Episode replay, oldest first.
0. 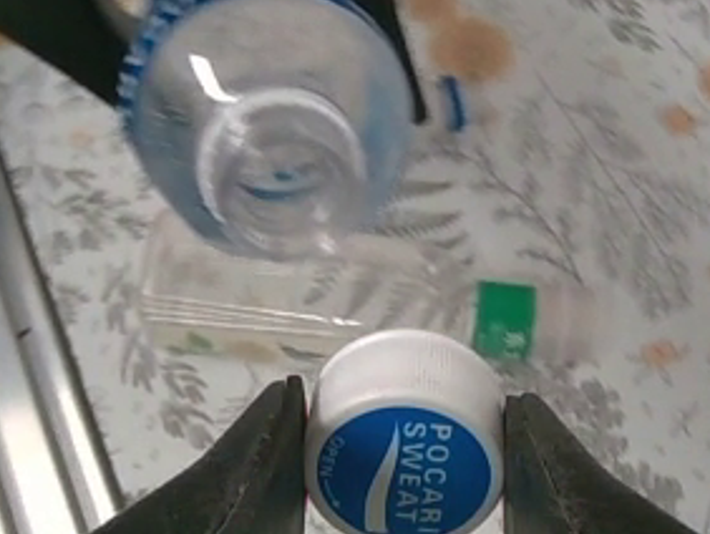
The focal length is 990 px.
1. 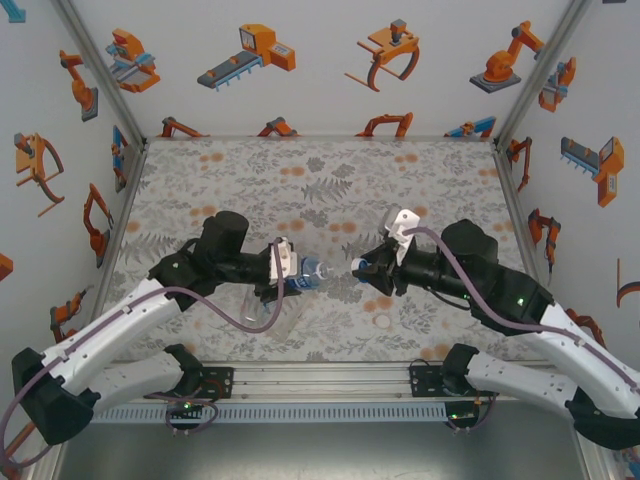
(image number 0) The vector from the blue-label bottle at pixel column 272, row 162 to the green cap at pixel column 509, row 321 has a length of 0.261 meters.
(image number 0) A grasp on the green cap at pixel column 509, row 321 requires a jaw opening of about 0.036 meters.
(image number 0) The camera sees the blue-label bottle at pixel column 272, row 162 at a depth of 0.194 meters.
